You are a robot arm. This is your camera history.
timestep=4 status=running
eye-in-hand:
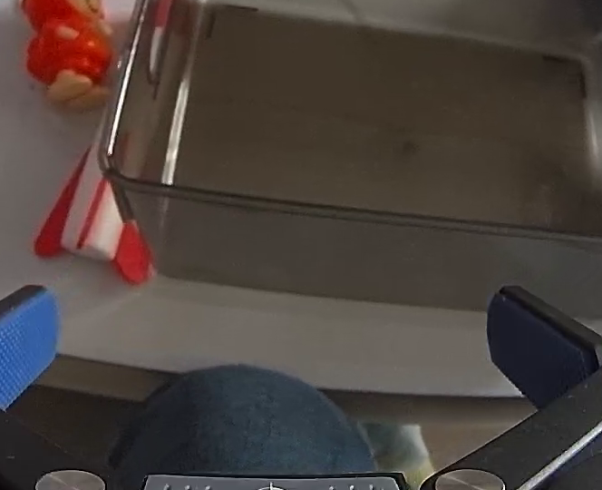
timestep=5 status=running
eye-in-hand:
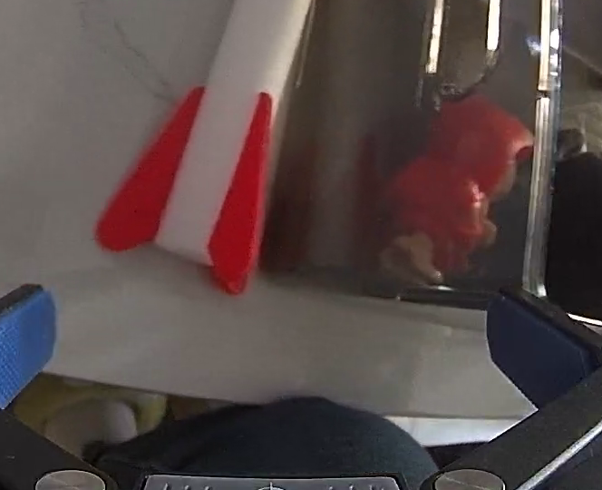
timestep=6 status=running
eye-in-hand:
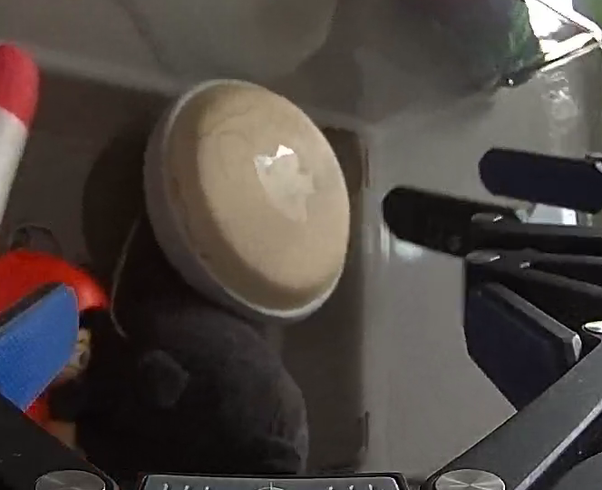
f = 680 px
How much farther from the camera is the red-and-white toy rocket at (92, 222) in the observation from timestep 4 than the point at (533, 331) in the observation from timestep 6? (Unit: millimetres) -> 224 mm.
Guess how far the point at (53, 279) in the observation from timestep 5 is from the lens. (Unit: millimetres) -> 234 mm.
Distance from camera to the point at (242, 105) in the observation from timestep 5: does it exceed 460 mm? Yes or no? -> No.
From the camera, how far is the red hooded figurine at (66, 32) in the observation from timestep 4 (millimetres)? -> 361 mm.
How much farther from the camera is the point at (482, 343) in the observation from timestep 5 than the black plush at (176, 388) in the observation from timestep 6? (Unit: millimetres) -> 142 mm.
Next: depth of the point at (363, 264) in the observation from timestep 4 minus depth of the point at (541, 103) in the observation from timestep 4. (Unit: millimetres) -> -134 mm.
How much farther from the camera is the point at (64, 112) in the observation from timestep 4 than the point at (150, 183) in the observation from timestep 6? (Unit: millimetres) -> 145 mm.
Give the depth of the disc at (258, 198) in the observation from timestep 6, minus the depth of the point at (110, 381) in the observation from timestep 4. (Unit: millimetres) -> -101 mm.
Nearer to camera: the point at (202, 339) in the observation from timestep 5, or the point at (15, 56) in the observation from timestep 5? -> The point at (15, 56) in the observation from timestep 5.
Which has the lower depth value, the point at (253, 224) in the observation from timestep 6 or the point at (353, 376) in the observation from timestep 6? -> The point at (253, 224) in the observation from timestep 6.
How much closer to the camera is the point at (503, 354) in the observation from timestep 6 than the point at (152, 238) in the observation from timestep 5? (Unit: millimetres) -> 118 mm.
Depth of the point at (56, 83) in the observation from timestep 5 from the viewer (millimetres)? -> 236 mm.
